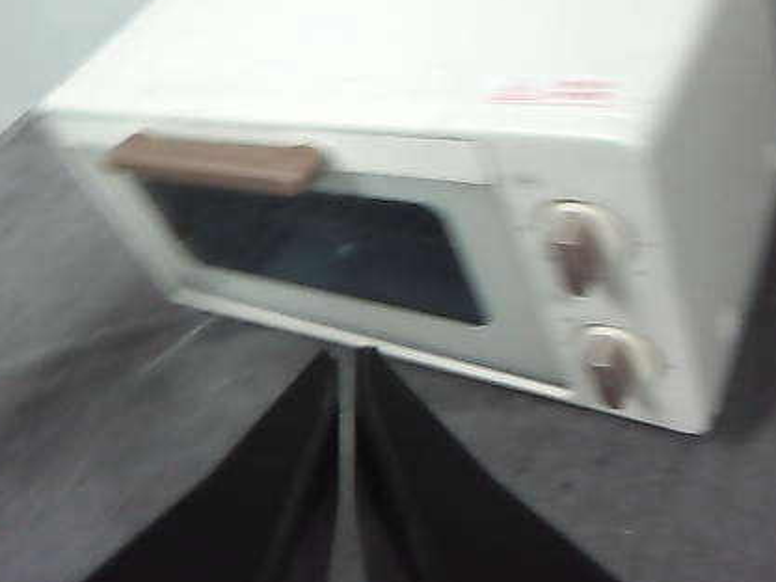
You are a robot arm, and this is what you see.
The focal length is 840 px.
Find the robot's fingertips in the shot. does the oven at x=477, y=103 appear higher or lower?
higher

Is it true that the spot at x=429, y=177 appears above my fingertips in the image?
yes

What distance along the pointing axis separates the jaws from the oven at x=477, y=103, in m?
0.219 m

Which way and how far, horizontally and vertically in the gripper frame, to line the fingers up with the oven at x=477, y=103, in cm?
right 5.4 cm / down 2.2 cm

